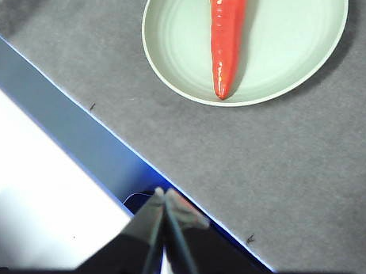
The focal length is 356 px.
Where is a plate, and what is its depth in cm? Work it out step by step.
Location: (293, 29)
Opposite edges: (142, 43), (347, 8)
Size in pixels = √((347 - 142)² + (43 - 8)²) = 208 px
Actual size ≈ 19.6 cm
Depth = focal length × actual size / size in pixels = 356 × 19.6 / 208 = 33.5 cm
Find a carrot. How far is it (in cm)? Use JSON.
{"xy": [229, 23], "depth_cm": 34.5}
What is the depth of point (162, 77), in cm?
36.2
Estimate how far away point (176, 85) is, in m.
0.358
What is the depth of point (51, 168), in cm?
39.5
